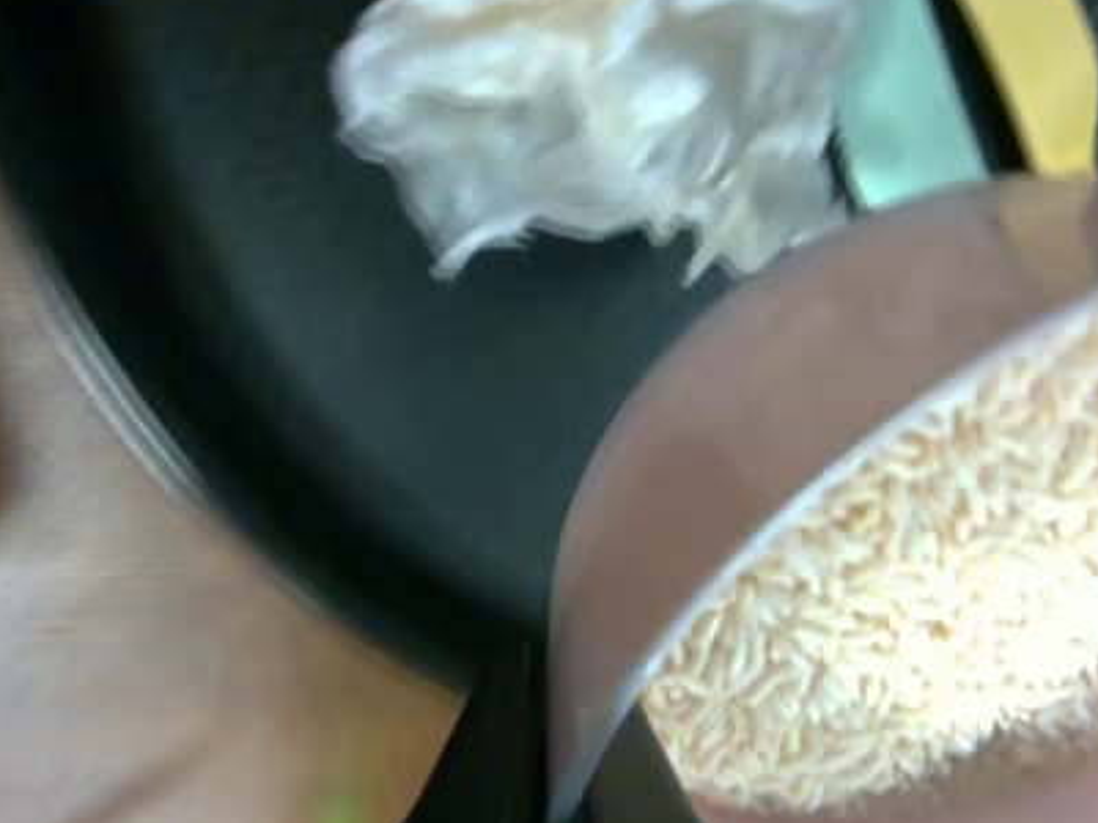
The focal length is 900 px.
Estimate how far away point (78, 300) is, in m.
0.16
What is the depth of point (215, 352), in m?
0.18
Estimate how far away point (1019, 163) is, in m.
0.17
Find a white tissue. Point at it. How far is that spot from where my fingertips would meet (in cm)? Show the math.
Where the fingertips would meet: at (554, 683), depth ≈ 9.5 cm
White tissue: at (588, 64), depth ≈ 13.0 cm
Ahead = object depth − fingertip depth = 13.0 − 9.5 = 3.5 cm
Right of the fingertips ≈ 0.5 cm
Down from the fingertips ≈ -7.8 cm
Straight-line distance = √(ahead² + right² + down²) = √(3.5² + 0.5² + (-7.8)²) = 8.6 cm
